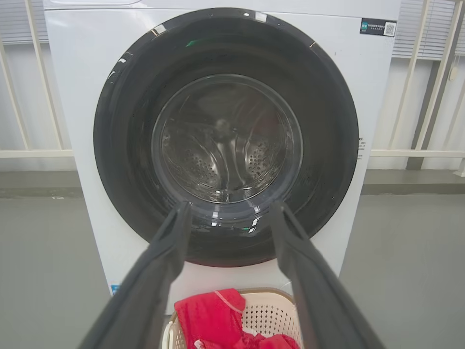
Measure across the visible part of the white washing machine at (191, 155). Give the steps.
Real size ≈ 56.7 cm
Opposite edges: (74, 155), (368, 155)
Size in pixels = 368 - 74 = 294 px
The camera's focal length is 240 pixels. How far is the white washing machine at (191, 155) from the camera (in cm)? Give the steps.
Depth = focal length × real size / size in pixels = 240 × 56.7 / 294 = 46.3 cm
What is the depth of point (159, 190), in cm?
48.3
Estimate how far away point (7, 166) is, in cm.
126.0
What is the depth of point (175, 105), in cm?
42.9
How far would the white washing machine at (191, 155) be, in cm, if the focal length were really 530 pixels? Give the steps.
Depth = focal length × real size / size in pixels = 530 × 56.7 / 294 = 102.2 cm
